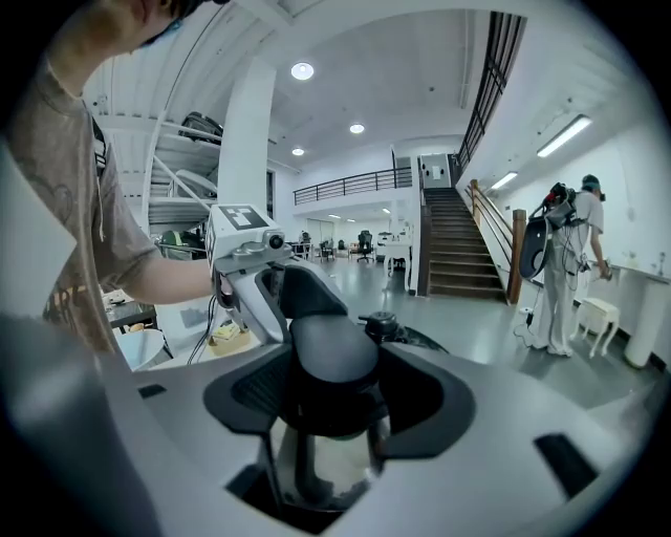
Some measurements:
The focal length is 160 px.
the point at (x=459, y=249) camera range: 2.6 meters
the point at (x=423, y=136) camera distance: 4.6 meters
viewer distance to the point at (x=480, y=293): 1.8 meters
